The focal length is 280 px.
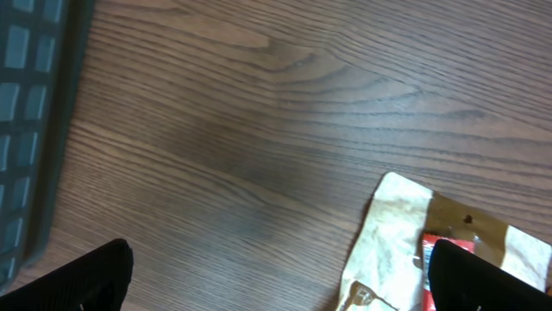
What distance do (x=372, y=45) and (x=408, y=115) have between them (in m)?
0.07

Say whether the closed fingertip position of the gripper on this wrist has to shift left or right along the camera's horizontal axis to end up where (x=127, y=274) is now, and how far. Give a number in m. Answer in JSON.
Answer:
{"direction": "left", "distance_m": 0.049}

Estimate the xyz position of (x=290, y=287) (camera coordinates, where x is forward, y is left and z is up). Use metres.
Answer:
(0.263, -0.013, -0.123)

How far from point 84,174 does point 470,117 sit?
13.79 inches

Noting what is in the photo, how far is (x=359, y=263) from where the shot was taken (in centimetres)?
25.4

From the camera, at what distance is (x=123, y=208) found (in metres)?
0.27

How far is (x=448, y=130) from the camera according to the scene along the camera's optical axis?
232mm

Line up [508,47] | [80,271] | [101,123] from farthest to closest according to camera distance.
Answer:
[101,123]
[508,47]
[80,271]

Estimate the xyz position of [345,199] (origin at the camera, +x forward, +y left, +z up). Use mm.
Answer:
(248, -60, -39)

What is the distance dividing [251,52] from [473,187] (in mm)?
221

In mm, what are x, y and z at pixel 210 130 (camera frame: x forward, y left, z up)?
(250, 59, 23)

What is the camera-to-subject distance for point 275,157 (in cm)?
24.8

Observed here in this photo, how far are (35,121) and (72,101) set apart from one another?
0.05 metres

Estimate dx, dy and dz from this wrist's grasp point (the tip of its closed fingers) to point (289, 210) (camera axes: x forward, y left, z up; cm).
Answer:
(15.8, -1.2, -1.5)

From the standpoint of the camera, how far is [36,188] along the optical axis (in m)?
0.24

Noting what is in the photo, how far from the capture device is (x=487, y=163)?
23.3 cm

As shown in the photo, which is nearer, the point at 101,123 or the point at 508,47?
the point at 508,47

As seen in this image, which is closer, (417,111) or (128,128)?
(417,111)

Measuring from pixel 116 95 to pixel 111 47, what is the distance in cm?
4.2

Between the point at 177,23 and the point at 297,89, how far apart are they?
0.390ft

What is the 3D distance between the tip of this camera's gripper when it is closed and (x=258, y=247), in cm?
17.4

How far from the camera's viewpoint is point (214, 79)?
9.60 inches

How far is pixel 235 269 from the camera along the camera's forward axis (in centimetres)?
26.6

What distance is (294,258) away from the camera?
25.9cm

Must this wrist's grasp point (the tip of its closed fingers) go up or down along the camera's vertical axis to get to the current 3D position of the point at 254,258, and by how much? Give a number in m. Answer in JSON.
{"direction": "down", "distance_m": 0.062}

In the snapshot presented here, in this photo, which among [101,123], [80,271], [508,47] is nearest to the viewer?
[80,271]

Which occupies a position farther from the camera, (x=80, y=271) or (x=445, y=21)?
(x=445, y=21)
